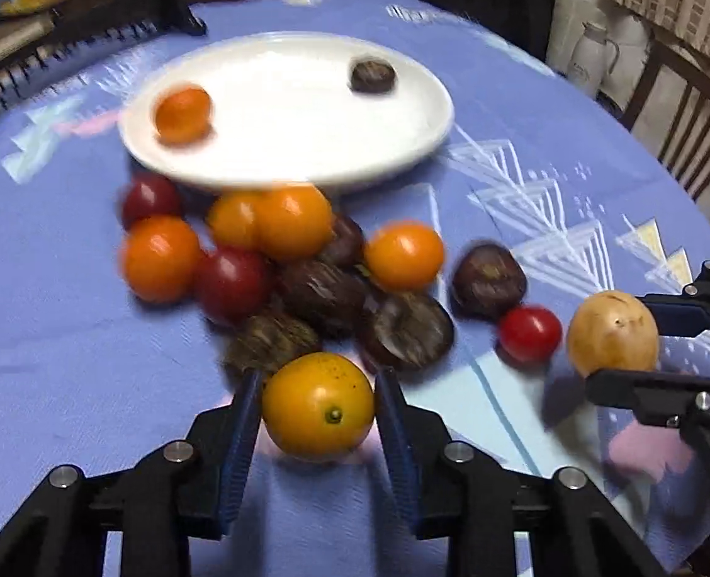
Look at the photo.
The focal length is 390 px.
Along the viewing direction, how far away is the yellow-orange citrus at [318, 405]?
Roughly 10.4 centimetres from the viewpoint.
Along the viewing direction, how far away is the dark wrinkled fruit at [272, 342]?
Roughly 14.8 centimetres from the viewpoint.
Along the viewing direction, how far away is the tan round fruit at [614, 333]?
Roughly 11.8 centimetres from the viewpoint.
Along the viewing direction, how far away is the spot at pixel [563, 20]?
Roughly 112.3 centimetres from the viewpoint.
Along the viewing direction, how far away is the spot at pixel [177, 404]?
Roughly 15.3 centimetres from the viewpoint.
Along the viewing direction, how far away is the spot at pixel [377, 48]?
Roughly 32.3 centimetres from the viewpoint.
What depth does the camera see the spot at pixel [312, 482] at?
Maybe 13.9 centimetres.
